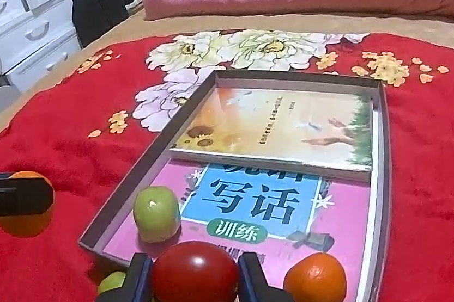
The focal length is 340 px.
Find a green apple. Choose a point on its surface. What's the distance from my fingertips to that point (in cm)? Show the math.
Where the fingertips would meet: pixel (199, 268), depth: about 12.9 cm
Green apple: pixel (156, 214), depth: about 25.9 cm
Forward = object depth - fingertip depth = 25.9 - 12.9 = 13.0 cm
Right of the fingertips: about -3.3 cm
Down from the fingertips: about -0.6 cm
Total distance = sqrt(forward^2 + right^2 + down^2) = sqrt(13.0^2 + (-3.3)^2 + (-0.6)^2) = 13.4 cm
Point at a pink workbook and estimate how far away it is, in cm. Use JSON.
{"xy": [255, 208], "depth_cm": 28.1}
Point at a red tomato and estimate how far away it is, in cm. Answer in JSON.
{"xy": [194, 279], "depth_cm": 10.5}
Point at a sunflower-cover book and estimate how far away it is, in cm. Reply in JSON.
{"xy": [283, 127], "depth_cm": 34.6}
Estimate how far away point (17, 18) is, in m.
1.211
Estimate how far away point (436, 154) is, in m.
0.264
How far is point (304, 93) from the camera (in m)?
0.386
